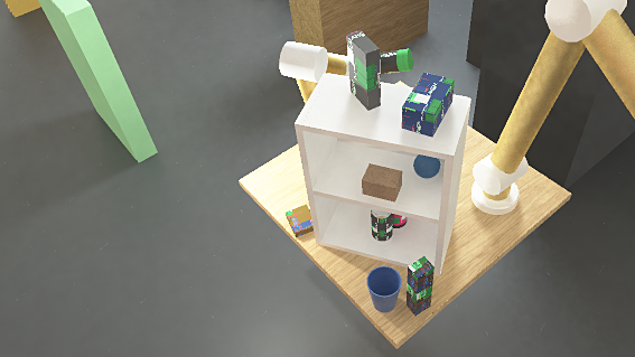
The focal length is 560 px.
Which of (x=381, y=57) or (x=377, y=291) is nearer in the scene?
(x=377, y=291)

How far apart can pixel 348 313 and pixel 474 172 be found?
0.844m

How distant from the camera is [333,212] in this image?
1.679m

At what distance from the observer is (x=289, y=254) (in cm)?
237.3

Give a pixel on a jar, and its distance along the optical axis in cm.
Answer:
(381, 225), 154.2 cm

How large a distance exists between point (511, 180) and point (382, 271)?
17.88 inches

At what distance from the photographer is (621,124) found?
2.416 metres

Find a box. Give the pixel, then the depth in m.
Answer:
(300, 221), 1.677 m

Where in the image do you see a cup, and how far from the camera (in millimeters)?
(384, 285), 1497 millimeters

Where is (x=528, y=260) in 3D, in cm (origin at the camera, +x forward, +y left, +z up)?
(223.3, -85.4, -33.1)

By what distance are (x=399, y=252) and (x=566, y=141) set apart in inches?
42.86

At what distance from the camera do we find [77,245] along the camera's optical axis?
2.523m

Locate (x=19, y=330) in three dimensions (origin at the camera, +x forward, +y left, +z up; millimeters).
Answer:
(2272, 1176, -603)

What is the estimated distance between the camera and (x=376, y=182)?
4.509ft

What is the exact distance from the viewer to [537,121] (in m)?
1.338

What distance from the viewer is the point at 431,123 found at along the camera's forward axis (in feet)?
3.869

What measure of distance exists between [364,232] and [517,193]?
475 mm

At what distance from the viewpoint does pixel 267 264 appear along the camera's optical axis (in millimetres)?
2352
